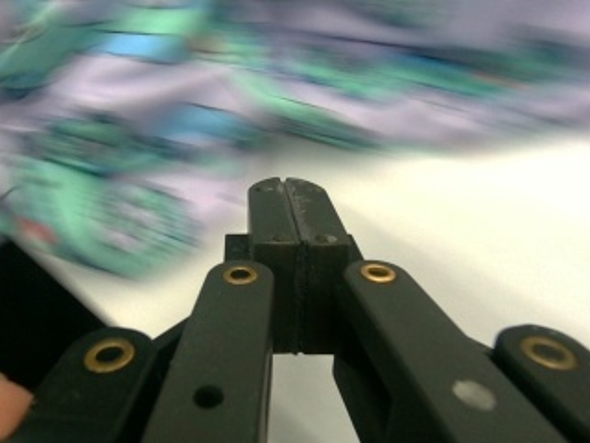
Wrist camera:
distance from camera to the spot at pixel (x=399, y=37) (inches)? 7 inches
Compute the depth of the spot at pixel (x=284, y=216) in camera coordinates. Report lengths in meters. 0.09 meters
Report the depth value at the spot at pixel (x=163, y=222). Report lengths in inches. 6 inches
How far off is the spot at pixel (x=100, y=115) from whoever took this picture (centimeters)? 18 centimeters
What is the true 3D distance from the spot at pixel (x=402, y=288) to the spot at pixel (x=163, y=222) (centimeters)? 10 centimeters
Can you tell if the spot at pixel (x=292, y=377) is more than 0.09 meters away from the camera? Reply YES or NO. YES
